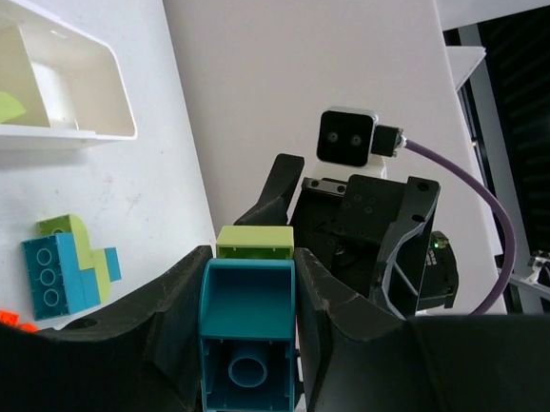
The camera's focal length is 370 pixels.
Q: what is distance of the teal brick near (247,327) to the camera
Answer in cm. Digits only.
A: 12.0
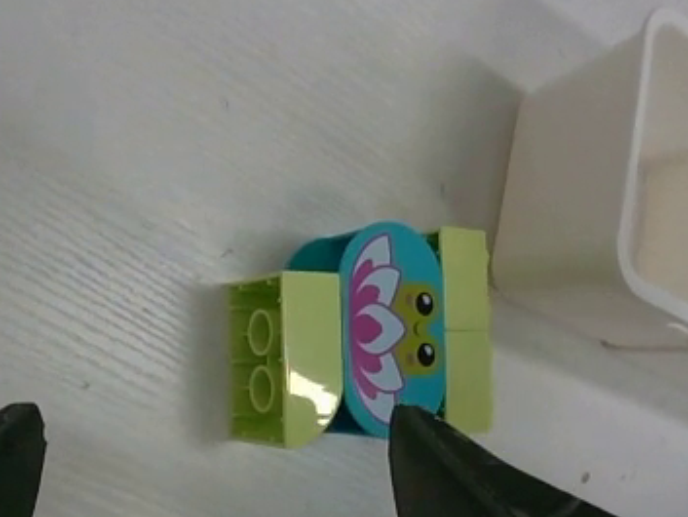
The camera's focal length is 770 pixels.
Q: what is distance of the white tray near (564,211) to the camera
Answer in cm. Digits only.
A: 26.2
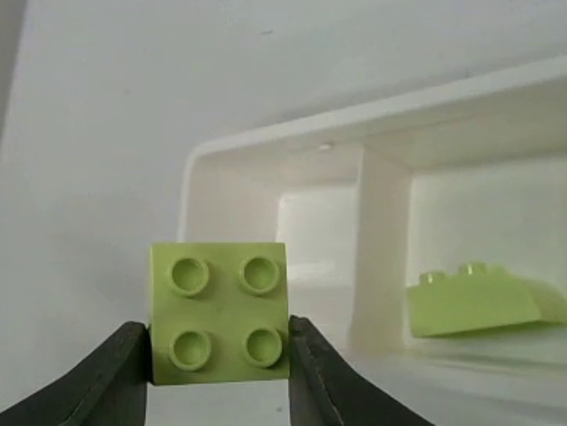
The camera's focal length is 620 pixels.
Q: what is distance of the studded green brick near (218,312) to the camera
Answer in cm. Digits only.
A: 14.1
